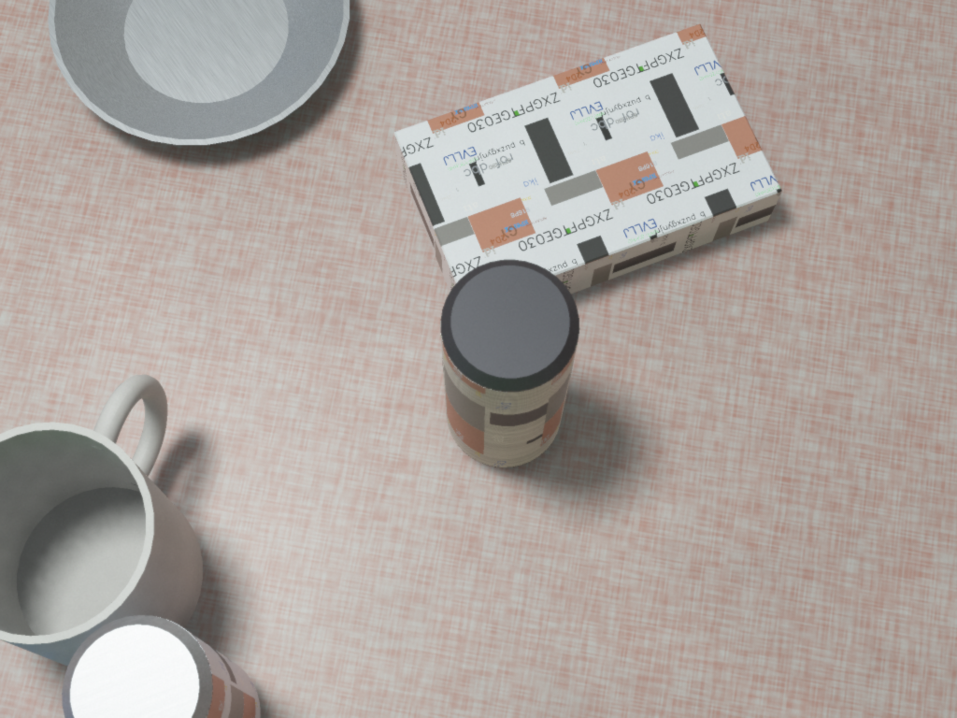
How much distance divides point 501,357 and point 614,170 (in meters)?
0.164

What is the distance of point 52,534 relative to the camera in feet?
2.212

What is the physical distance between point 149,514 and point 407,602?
0.144m

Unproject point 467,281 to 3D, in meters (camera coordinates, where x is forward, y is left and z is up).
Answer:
(0.572, 0.004, 0.029)

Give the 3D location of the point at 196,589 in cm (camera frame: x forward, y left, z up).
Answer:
(66.2, 12.4, -10.1)

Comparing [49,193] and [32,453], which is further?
[49,193]

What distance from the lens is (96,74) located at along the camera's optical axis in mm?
730

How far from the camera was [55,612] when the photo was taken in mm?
664

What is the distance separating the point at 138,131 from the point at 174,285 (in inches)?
2.94

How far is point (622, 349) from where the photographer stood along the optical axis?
0.705 m

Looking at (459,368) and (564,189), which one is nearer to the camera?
(459,368)

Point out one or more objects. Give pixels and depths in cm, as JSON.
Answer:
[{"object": "can", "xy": [507, 360], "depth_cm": 56.3}]

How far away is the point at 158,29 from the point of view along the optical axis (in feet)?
2.460

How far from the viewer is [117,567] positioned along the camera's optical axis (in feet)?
2.198

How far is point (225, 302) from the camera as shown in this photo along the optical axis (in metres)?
0.711

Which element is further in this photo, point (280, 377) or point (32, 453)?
point (280, 377)

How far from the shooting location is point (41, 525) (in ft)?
2.216

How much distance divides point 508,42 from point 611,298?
0.473 feet
